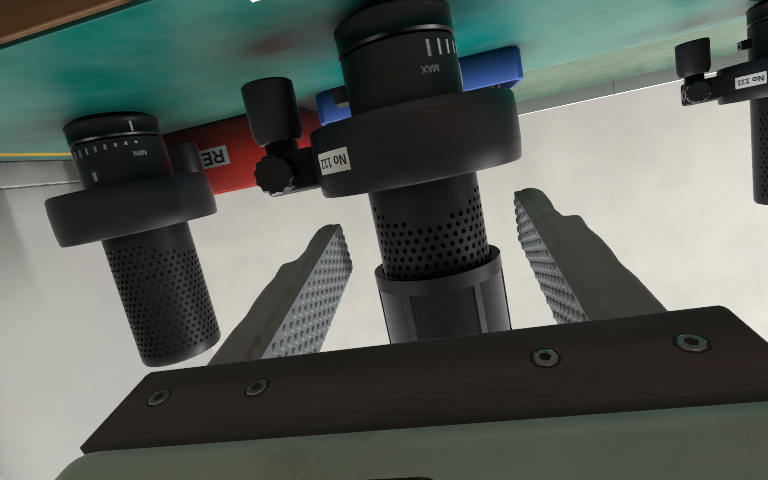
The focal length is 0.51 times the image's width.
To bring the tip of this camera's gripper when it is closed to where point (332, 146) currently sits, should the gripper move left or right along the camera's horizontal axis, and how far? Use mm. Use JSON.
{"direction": "left", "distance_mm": 41}

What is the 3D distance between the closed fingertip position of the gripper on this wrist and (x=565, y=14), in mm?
173

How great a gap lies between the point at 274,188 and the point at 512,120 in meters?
0.108

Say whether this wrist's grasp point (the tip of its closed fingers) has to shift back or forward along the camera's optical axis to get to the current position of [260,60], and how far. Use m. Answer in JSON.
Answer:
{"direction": "forward", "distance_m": 0.028}

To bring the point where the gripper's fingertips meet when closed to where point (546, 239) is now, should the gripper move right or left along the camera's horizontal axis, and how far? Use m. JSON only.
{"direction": "right", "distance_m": 0.030}

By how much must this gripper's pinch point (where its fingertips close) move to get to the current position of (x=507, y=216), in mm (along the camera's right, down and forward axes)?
(315, -60, 920)

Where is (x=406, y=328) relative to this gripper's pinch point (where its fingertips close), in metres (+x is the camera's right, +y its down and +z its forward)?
(-0.009, 0.045, 0.007)

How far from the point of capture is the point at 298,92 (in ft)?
1.012

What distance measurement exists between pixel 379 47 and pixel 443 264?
9.5cm

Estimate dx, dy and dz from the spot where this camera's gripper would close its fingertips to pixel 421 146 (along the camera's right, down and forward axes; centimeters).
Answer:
(-0.6, -3.1, -3.4)

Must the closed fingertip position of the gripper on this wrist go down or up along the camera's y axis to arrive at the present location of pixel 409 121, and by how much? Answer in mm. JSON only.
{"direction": "up", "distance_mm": 40}

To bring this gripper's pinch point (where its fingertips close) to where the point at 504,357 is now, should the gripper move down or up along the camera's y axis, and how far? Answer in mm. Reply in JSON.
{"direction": "down", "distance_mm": 23}

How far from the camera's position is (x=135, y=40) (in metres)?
0.157

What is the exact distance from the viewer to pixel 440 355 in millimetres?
71

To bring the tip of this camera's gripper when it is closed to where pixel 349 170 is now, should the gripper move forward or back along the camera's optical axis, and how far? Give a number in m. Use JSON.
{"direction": "back", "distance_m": 0.022}

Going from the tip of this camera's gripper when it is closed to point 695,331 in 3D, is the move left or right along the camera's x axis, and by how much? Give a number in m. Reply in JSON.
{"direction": "right", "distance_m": 0.028}

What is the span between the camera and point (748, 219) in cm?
101.7

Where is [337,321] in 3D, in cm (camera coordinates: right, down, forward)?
(-14.3, 25.0, 124.9)

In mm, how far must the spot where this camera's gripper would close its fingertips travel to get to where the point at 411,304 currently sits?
34
